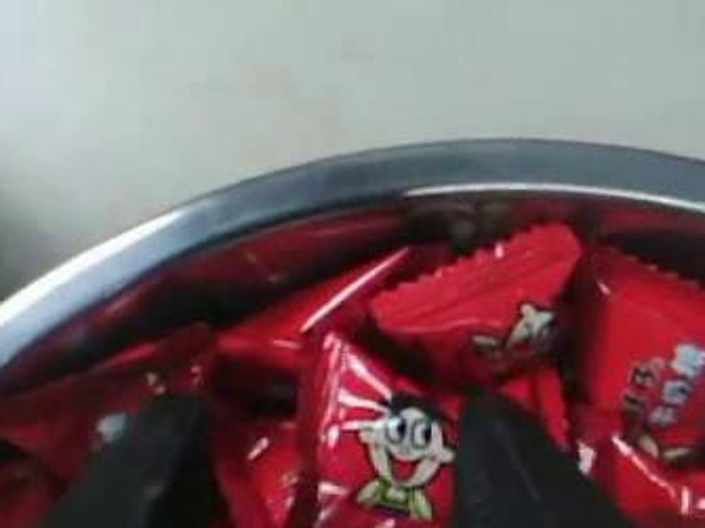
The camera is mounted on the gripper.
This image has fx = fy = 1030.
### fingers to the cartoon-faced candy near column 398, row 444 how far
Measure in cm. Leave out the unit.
2.3

